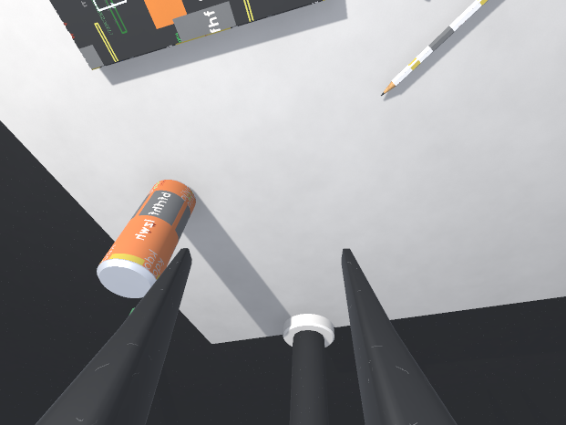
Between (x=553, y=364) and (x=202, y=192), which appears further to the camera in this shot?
(x=553, y=364)

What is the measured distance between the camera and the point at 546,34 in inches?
9.81

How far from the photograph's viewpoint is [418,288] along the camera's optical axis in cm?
46.2

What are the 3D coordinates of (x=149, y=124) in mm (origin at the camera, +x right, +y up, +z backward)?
(-141, 92, -320)

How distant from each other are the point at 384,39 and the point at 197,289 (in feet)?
1.396

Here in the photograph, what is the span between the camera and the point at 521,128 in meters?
0.299

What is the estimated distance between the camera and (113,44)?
26.3 cm

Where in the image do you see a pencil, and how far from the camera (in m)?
(439, 39), 0.250 m

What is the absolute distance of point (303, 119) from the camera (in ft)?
1.007

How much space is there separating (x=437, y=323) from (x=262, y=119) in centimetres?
172.4

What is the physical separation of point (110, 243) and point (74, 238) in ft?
0.538

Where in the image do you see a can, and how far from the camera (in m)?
(148,240), 0.283 m

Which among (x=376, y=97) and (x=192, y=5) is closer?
(x=192, y=5)

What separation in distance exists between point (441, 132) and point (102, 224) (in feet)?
1.416

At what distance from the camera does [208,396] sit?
2.462 metres

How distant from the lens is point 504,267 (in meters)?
0.423

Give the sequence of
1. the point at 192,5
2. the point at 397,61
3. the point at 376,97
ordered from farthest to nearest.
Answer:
the point at 376,97 > the point at 397,61 > the point at 192,5

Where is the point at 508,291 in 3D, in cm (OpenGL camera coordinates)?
(33.6, -11.8, -45.4)

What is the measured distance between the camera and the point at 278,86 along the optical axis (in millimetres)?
288
